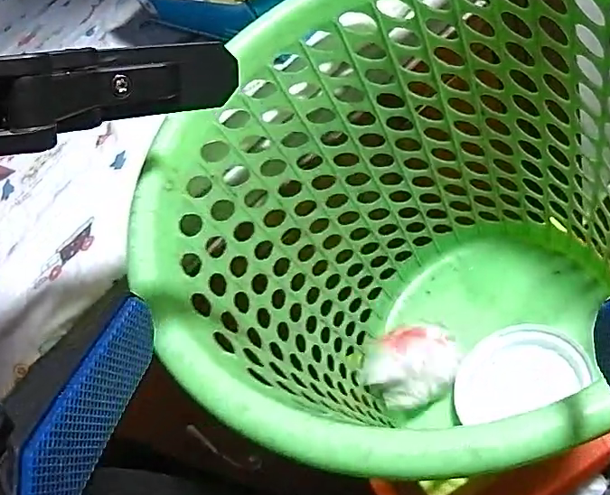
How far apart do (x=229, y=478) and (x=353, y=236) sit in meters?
0.28

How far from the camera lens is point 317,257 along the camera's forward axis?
361mm

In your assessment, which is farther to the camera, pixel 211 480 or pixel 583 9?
pixel 211 480

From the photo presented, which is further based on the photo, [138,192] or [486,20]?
[486,20]

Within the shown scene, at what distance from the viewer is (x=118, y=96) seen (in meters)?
0.13

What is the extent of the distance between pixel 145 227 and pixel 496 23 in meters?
0.22

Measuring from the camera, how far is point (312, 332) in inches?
13.53

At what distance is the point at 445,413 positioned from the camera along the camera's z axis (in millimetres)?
367

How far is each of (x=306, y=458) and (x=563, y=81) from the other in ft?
0.83

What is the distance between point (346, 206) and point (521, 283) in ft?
0.50

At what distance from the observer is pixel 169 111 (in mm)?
143

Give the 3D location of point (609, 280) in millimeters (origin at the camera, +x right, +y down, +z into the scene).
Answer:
(220, 32, 365)

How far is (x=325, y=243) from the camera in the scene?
376mm

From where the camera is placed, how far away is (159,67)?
13.3cm

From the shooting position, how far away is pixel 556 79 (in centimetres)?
29.5

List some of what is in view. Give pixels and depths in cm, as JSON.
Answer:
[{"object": "white plastic lid", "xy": [520, 371], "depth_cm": 34.0}, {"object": "crumpled white-and-red paper ball", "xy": [412, 361], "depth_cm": 36.9}]

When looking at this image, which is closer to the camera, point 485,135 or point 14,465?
point 14,465

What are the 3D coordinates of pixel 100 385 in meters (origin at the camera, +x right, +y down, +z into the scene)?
(-0.038, 0.027, 0.097)
